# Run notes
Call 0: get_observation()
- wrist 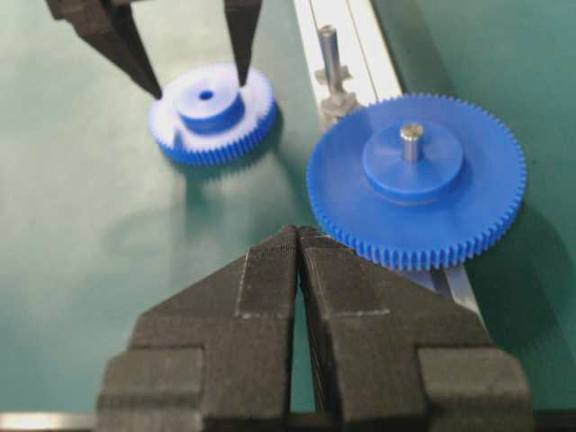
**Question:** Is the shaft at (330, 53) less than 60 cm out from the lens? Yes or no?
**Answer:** yes

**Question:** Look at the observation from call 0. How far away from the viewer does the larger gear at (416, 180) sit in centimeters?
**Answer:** The camera is 33.8 cm from the larger gear at (416, 180).

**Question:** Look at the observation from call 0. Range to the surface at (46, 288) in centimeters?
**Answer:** Depth: 43.5 cm.

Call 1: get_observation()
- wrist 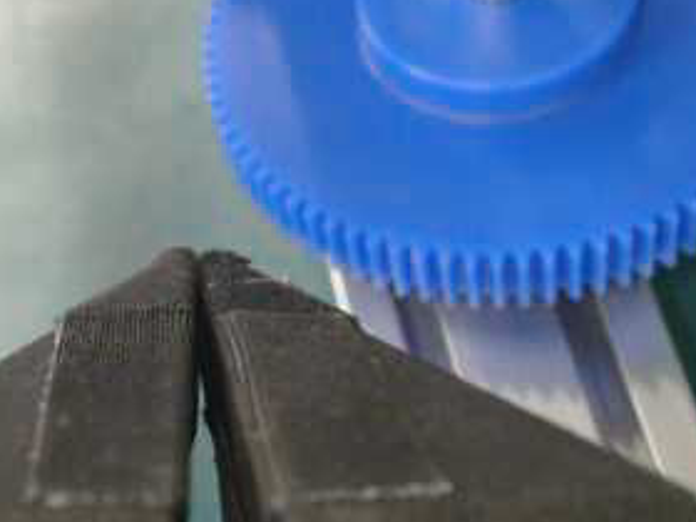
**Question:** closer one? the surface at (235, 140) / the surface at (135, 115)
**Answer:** The surface at (235, 140), it seems.

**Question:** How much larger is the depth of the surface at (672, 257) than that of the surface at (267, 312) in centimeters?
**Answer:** Around 19.0 cm deeper.

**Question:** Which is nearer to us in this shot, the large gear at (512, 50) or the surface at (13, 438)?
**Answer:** Closer: the surface at (13, 438)

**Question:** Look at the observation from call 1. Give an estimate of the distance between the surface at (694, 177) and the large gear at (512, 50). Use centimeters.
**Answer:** 4.4 cm

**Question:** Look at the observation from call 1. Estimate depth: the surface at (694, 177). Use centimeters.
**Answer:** Around 32.7 cm.

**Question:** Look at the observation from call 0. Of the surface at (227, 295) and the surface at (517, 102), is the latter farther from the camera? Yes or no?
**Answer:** yes

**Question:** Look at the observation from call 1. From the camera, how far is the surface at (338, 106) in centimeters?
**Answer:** About 35.0 cm from the camera.

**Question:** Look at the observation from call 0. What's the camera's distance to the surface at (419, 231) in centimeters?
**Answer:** About 33.0 cm from the camera.

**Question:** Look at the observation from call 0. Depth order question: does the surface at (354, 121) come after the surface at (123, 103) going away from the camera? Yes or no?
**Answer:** no

